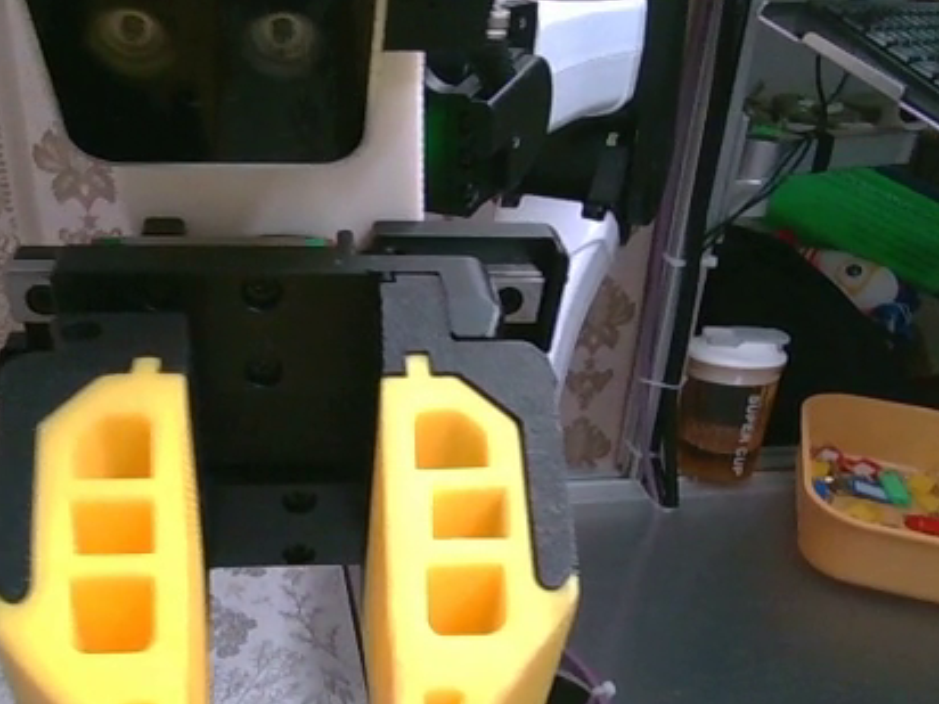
The span of the cup at <737, 361> from edge to edge is 3.2 inches.
The range from the camera to the cup at <737, 361> is 30.6 inches.
The estimate for the length of the cup at <737, 361> is 5.6 inches.
